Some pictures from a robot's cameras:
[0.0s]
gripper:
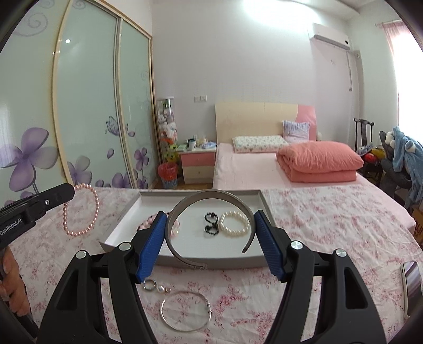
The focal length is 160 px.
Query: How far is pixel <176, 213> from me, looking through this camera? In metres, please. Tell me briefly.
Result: The range from the camera to pixel <176, 213> is 0.124 m.
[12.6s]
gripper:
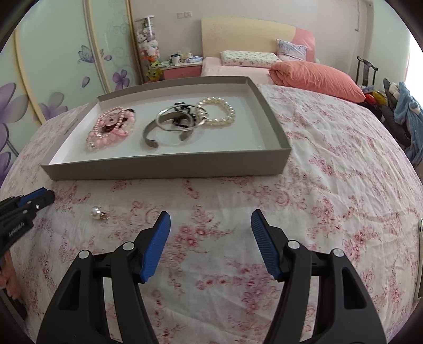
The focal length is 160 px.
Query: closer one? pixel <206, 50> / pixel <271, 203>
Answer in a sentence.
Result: When pixel <206, 50> and pixel <271, 203> are compared by distance to the camera, the closer is pixel <271, 203>.
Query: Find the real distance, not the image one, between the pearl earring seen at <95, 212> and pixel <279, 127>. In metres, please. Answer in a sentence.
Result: The distance of the pearl earring seen at <95, 212> from pixel <279, 127> is about 0.205 m.
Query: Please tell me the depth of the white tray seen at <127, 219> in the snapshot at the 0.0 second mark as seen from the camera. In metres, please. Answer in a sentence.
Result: From where the picture was taken, the white tray seen at <127, 219> in the snapshot at the 0.0 second mark is about 0.347 m away.
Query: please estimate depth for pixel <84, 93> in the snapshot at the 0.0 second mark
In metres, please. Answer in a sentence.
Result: The distance from the camera to pixel <84, 93> in the snapshot at the 0.0 second mark comes out to 0.883 m.
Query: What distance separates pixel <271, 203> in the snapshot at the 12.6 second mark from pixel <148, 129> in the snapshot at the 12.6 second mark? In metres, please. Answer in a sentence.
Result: The distance separating pixel <271, 203> in the snapshot at the 12.6 second mark and pixel <148, 129> in the snapshot at the 12.6 second mark is roughly 0.180 m.
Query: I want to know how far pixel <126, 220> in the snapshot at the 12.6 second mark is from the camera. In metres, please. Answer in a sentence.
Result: From the lens, pixel <126, 220> in the snapshot at the 12.6 second mark is about 0.130 m away.
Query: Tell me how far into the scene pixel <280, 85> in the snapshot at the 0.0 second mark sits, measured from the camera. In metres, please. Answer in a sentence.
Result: Judging by eye, pixel <280, 85> in the snapshot at the 0.0 second mark is 1.938 m from the camera.
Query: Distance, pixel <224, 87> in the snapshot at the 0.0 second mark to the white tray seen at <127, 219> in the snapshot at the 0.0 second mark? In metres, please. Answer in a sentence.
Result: The vector from pixel <224, 87> in the snapshot at the 0.0 second mark to the white tray seen at <127, 219> in the snapshot at the 0.0 second mark has a length of 2.149 m.
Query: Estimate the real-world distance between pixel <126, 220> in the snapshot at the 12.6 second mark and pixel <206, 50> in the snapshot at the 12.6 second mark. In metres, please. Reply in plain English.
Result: Straight-line distance, pixel <126, 220> in the snapshot at the 12.6 second mark to pixel <206, 50> in the snapshot at the 12.6 second mark: 2.124 m.
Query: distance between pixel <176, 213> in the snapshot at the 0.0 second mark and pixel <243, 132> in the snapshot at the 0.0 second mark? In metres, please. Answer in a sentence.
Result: The 3D distance between pixel <176, 213> in the snapshot at the 0.0 second mark and pixel <243, 132> in the snapshot at the 0.0 second mark comes to 2.167 m.
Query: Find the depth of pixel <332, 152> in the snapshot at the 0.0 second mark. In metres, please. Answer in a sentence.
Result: Seen from the camera, pixel <332, 152> in the snapshot at the 0.0 second mark lies at a depth of 1.014 m.
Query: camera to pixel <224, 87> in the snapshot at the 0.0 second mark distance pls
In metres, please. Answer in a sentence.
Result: The distance from the camera to pixel <224, 87> in the snapshot at the 0.0 second mark comes out to 2.028 m.
